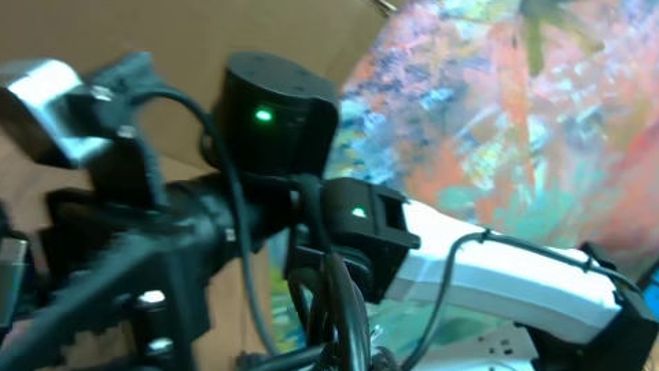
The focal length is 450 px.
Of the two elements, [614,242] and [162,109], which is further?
[614,242]

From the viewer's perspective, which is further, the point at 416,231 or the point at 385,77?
the point at 385,77

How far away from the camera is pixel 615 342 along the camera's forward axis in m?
0.33

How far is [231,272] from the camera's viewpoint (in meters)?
0.72

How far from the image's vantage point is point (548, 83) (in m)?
0.91

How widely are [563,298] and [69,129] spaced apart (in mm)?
335

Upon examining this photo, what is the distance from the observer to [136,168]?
214 mm

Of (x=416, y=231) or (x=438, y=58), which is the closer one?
(x=416, y=231)

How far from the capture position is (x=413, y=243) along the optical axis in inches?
11.32

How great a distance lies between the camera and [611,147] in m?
1.04

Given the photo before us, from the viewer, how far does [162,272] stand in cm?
17.3

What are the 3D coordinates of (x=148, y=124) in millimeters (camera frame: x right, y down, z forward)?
(-315, -106, 814)

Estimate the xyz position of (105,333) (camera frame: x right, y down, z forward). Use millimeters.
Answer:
(-83, 55, 168)

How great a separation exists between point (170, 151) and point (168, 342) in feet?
2.35

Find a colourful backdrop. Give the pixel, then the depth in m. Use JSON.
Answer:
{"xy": [585, 84], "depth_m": 0.922}

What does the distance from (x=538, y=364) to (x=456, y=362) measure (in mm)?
71

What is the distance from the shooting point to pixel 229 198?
26.5 centimetres

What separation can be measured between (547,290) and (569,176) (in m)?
0.87
